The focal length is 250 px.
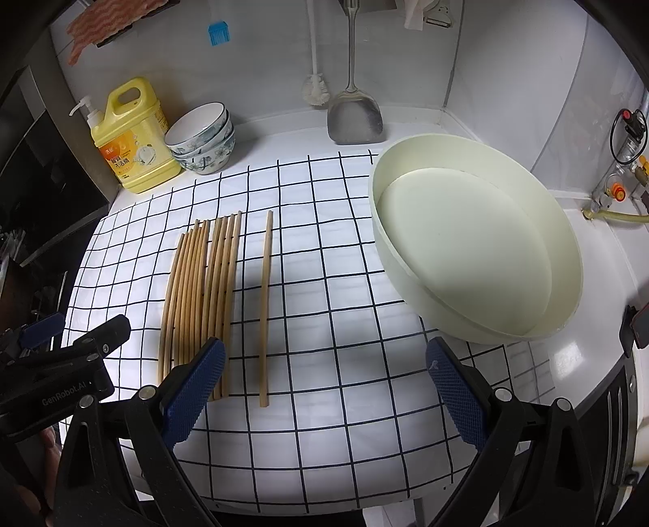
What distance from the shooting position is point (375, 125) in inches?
14.17

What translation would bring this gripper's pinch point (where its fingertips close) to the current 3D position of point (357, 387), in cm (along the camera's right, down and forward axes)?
(2.9, 6.9, 9.1)

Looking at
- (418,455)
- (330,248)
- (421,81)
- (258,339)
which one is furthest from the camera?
(421,81)

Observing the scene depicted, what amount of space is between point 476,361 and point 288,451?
0.210m

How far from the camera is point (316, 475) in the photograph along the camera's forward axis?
17.7 cm

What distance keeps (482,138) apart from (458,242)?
264mm

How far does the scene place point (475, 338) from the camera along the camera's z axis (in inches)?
7.61

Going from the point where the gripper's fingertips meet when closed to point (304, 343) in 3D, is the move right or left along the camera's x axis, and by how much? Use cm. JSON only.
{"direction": "left", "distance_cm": 2.2}

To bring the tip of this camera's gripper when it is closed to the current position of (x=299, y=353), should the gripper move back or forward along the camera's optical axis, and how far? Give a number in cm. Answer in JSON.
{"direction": "forward", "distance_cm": 11.0}

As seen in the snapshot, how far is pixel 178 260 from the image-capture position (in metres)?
0.295

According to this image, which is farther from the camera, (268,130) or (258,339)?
(268,130)

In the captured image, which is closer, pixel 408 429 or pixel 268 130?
pixel 408 429

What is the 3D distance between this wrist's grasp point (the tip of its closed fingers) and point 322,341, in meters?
0.118

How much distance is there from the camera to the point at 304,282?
27.5 cm

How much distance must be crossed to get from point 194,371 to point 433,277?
9.19 inches

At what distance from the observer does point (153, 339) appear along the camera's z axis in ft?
0.806

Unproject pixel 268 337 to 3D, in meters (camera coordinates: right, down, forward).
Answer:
(-0.059, 0.063, 0.247)

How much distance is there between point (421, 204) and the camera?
291 mm

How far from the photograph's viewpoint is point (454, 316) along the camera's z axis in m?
0.172

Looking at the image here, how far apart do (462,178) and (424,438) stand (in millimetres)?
342

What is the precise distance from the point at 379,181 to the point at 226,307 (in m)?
0.226

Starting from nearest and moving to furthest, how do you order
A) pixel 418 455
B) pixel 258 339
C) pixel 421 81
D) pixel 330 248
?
pixel 418 455, pixel 258 339, pixel 330 248, pixel 421 81

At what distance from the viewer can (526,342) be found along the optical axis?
222 millimetres

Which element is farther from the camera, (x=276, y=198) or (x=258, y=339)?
(x=276, y=198)

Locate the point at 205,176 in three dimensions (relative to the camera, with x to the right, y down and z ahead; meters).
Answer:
(-0.214, -0.178, 0.380)

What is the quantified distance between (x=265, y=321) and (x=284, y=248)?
0.093 meters

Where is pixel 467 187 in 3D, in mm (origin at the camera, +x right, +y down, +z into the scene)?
(205, -129, 304)
